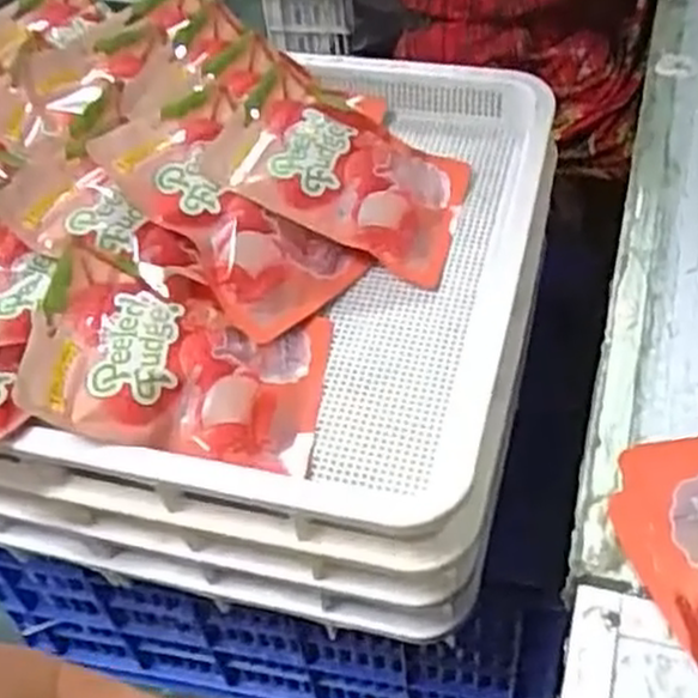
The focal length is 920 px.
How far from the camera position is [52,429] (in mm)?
647

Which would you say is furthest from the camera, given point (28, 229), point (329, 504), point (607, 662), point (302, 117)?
point (302, 117)

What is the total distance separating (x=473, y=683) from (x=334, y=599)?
1.099 feet

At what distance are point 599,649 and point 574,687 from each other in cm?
2.7

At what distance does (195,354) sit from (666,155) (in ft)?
1.463

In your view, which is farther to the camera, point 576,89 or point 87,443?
point 576,89

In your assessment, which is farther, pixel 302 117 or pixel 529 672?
pixel 529 672

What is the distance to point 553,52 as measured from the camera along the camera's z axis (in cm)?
98.5

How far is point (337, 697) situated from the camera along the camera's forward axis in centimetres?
110.7

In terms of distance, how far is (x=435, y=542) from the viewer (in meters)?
0.637

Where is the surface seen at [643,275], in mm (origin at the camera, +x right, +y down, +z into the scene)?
(227, -57, 705)

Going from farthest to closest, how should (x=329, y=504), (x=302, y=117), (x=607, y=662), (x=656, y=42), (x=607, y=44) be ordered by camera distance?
(x=607, y=44) > (x=656, y=42) > (x=302, y=117) > (x=329, y=504) > (x=607, y=662)

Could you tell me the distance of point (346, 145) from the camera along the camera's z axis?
0.784 m

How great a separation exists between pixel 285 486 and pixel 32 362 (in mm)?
195

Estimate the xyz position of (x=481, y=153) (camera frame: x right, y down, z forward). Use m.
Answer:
(0.126, -0.186, 0.863)

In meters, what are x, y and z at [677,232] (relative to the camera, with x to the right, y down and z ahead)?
(0.265, -0.094, 0.735)

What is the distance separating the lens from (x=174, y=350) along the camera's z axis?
66.4cm

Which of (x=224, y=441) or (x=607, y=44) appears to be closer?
(x=224, y=441)

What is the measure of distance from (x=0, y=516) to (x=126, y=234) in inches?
10.43

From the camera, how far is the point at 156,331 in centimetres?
67.3

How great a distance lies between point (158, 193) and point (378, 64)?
0.278 metres

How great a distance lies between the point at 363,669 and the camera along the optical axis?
1.024m

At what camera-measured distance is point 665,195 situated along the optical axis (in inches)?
30.25
